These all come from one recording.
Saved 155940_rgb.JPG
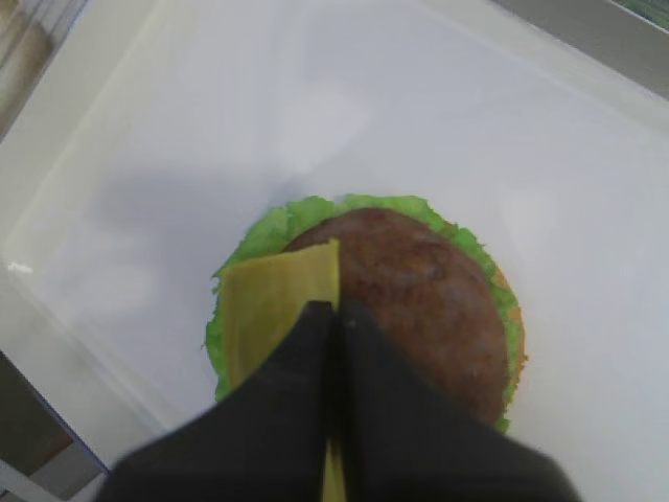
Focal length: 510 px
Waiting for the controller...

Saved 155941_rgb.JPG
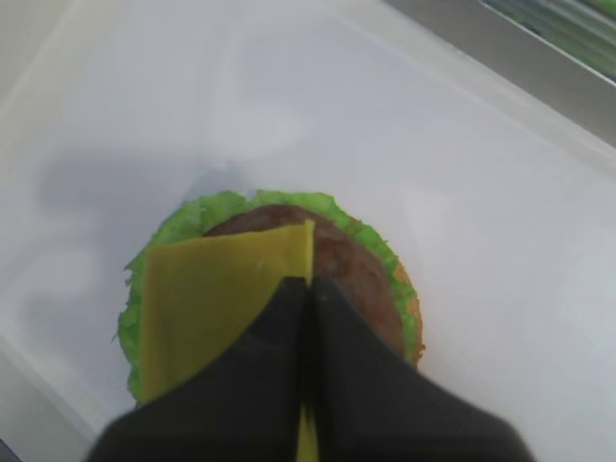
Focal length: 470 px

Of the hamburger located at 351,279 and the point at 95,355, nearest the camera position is the hamburger located at 351,279.
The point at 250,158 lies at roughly 20.7 centimeters from the camera.
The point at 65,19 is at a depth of 22.9 centimeters.
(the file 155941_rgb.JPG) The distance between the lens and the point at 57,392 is 21.7 centimeters.
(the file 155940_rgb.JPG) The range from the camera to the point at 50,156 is 25.2 centimeters.
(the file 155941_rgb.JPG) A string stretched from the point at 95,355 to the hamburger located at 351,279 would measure 13.6 centimeters.
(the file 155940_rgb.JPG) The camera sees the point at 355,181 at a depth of 21.3 centimeters.
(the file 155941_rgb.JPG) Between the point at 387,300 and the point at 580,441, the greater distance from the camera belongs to the point at 580,441.
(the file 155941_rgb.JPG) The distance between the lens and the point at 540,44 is 16.6 centimeters.
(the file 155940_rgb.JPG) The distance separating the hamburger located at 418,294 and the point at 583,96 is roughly 10.2 centimeters.
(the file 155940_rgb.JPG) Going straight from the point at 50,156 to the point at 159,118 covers 6.0 centimeters.
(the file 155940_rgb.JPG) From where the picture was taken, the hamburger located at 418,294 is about 15.8 centimeters away.
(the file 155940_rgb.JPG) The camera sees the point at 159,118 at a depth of 24.1 centimeters.
